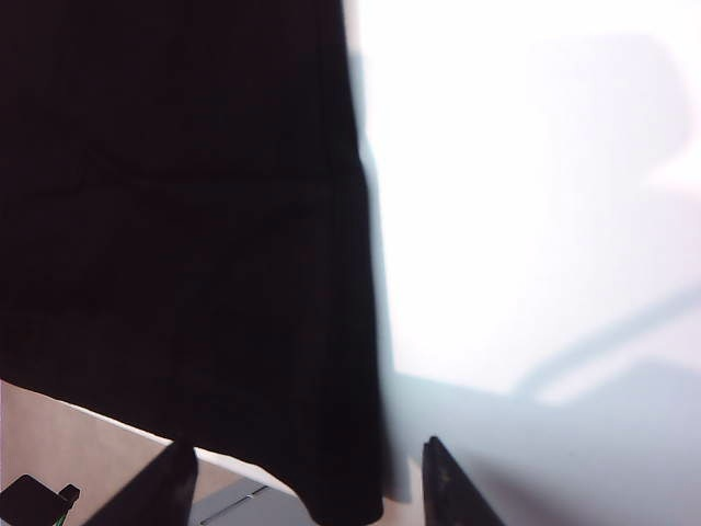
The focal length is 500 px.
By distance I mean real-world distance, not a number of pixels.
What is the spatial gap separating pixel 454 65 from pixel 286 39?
0.048 m

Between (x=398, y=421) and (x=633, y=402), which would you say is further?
(x=398, y=421)

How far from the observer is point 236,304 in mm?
161

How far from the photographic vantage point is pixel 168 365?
186 mm

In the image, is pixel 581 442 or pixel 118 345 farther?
pixel 118 345

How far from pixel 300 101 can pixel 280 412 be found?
0.309 feet

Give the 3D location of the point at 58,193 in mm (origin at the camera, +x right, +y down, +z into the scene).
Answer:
(-123, -28, 207)

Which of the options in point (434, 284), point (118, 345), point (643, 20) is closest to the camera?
point (643, 20)

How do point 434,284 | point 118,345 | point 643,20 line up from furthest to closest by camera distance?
point 118,345 → point 434,284 → point 643,20

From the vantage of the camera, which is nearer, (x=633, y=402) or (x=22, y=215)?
(x=633, y=402)

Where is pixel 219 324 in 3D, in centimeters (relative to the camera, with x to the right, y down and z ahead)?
(-4.6, 2.1, 16.7)

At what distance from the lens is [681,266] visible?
0.095 meters

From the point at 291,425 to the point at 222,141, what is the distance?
0.294 feet

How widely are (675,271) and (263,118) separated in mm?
106

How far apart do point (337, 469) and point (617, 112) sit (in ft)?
0.386

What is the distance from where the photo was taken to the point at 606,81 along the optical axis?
9.6 centimetres

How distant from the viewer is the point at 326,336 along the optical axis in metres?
0.142

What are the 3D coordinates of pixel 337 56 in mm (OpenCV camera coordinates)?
(-5, -52, 126)

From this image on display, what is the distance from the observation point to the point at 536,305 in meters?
0.110

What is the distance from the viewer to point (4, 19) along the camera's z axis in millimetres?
204

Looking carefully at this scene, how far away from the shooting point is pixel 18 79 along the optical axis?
8.14 inches

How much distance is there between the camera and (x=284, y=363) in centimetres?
15.4

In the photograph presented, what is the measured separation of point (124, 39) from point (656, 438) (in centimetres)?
19.0
